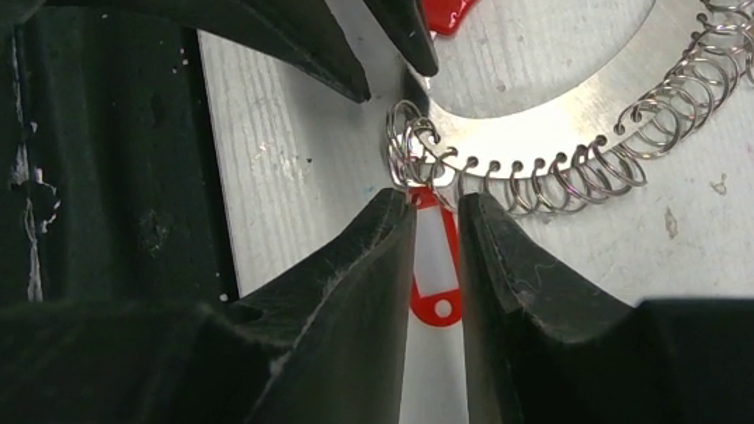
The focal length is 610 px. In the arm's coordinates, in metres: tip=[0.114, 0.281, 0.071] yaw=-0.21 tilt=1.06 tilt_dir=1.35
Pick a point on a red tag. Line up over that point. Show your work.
Red tag: at (434, 271)
Going straight down, the gripper lands at: (432, 218)
Offset right in the picture ≈ 0.001 m
Offset up in the picture ≈ -0.018 m
Picture right, in the arm's axes = (cos(yaw), sin(yaw)) = (cos(-0.21), sin(-0.21)) = (0.978, -0.208)
Picture up, in the arm's axes = (-sin(yaw), cos(yaw)) = (0.208, 0.978)
Move = offset right · picture right + offset up · picture up = 0.001 · (0.978, -0.208) + (-0.018) · (0.208, 0.978) = (-0.003, -0.018) m
New position = tip + move = (0.114, 0.281) + (-0.003, -0.018) = (0.111, 0.263) m
Length of the move = √((-0.003)² + (-0.018)²) = 0.018 m
Lined up already (within 0.02 m)? 0.018 < 0.02, so yes
